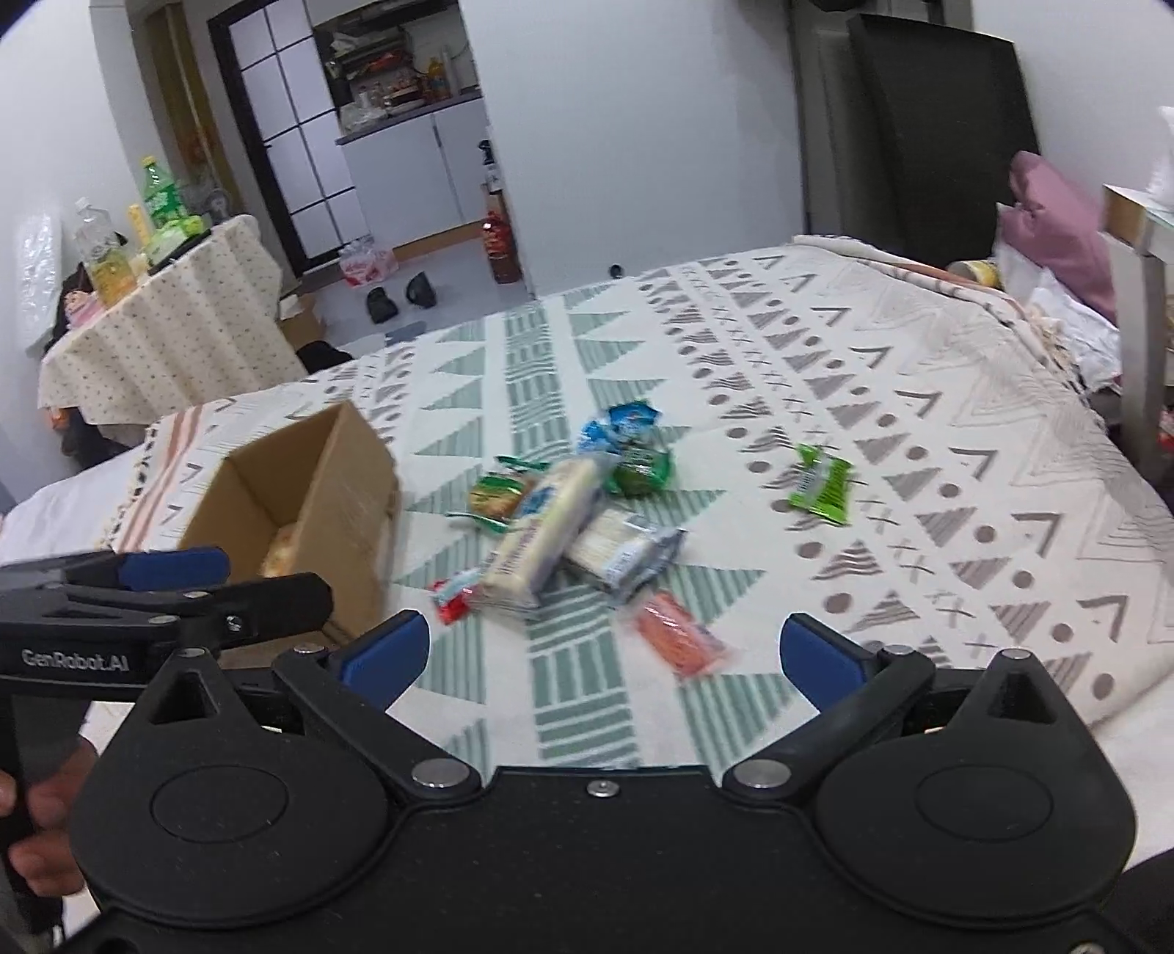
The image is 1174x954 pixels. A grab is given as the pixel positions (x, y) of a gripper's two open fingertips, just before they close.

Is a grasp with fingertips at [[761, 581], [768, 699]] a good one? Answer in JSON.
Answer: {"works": false, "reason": "misses"}

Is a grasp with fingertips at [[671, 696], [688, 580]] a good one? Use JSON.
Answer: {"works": true}

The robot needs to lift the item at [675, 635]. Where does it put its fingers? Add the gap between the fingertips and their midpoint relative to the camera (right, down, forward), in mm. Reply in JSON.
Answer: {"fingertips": [[635, 670], [712, 605]], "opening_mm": 62, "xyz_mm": [43, 91, 311]}

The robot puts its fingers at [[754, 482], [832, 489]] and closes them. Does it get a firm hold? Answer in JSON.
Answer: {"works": false, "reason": "finger_hits_object"}

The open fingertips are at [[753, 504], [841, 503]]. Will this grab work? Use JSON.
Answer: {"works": false, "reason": "slips"}

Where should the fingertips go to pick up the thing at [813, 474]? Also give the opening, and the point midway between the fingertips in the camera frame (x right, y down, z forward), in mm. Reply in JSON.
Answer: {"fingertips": [[784, 476], [862, 487]], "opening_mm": 59, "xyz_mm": [160, -1, 373]}

